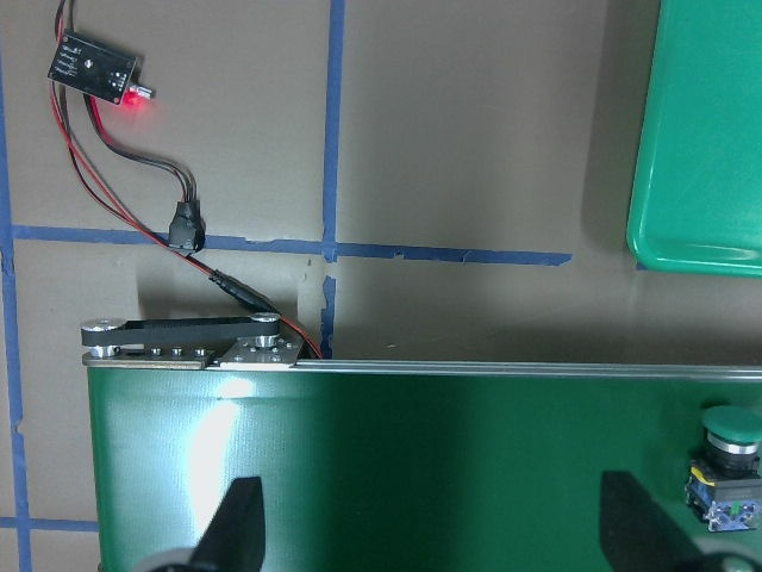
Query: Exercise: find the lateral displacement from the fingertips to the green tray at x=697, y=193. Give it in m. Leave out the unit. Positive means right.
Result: 0.222
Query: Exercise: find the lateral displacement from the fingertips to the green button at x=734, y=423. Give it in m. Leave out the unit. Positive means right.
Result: 0.213
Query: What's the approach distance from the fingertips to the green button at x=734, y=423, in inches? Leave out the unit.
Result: 7.7
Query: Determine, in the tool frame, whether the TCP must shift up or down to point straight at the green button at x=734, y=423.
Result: down
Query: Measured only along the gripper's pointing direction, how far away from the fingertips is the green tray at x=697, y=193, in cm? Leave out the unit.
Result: 27.2
